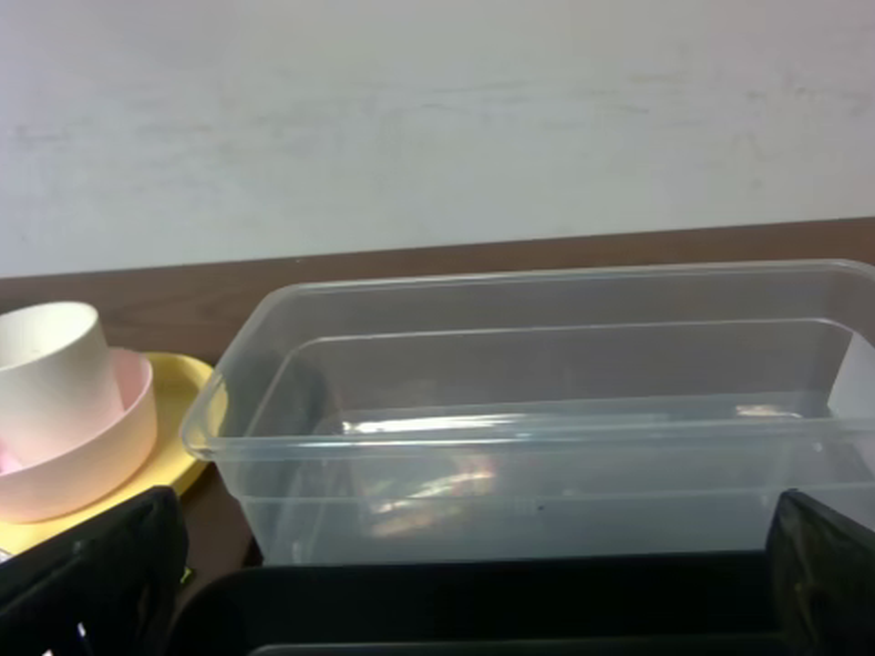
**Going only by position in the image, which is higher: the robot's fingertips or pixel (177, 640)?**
The robot's fingertips

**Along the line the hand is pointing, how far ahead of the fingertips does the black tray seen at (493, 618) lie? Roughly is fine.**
10 centimetres

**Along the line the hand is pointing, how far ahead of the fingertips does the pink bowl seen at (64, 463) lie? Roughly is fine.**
17 centimetres

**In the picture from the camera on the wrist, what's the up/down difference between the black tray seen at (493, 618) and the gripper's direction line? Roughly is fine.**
Down by 14 centimetres

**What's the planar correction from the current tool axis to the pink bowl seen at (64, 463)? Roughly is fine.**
Left by 21 centimetres and down by 12 centimetres

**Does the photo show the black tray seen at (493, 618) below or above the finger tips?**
Below

